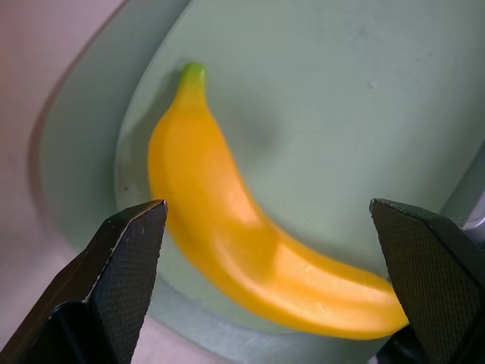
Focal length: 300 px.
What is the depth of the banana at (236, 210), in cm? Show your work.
True span ≈ 13.2 cm
Endpoints: (159, 120), (345, 337)
Apparent span = √((345 - 159)² + (337 - 120)²) = 286 px
Distance from the camera = focal length × true span / apparent span = 300 × 13.2 / 286 = 13.8 cm
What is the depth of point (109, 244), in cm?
6.7
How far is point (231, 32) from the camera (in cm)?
14.1
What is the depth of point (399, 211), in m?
0.084
